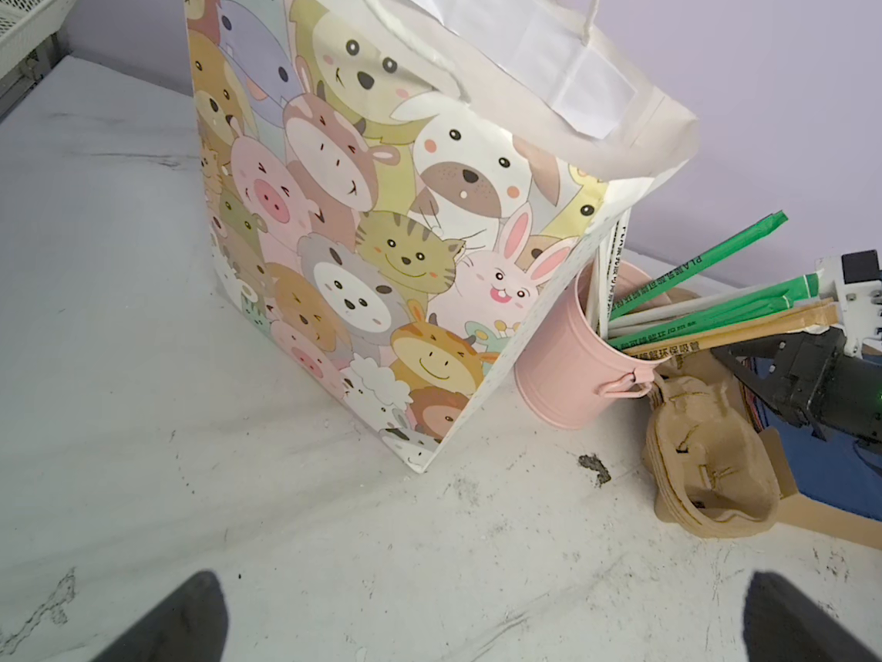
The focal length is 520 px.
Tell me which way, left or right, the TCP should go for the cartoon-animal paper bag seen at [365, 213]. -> left
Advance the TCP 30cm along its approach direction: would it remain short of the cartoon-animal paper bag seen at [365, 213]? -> no
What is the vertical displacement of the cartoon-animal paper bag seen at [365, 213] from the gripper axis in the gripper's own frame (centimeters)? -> 1.6cm up
